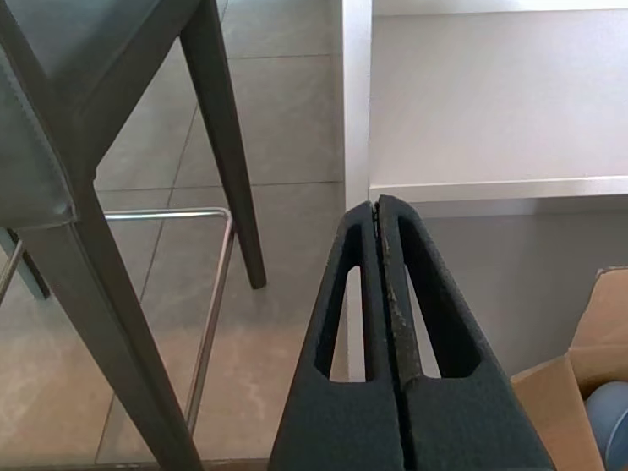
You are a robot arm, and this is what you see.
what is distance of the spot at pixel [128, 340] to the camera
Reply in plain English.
Approximately 40.8 cm.
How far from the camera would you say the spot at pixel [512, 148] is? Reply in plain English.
Maybe 45.9 cm.
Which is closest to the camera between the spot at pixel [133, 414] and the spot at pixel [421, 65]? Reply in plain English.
The spot at pixel [133, 414], it seems.
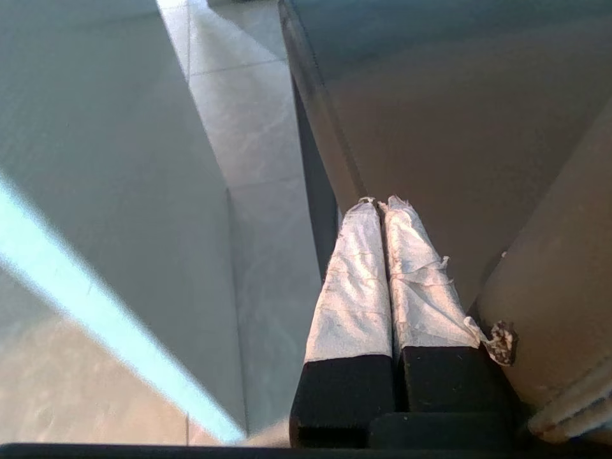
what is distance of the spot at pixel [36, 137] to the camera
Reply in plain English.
Approximately 29.4 cm.
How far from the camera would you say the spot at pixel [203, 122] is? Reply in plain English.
Maybe 128.4 cm.
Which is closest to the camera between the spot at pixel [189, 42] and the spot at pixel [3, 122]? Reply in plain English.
The spot at pixel [3, 122], it seems.
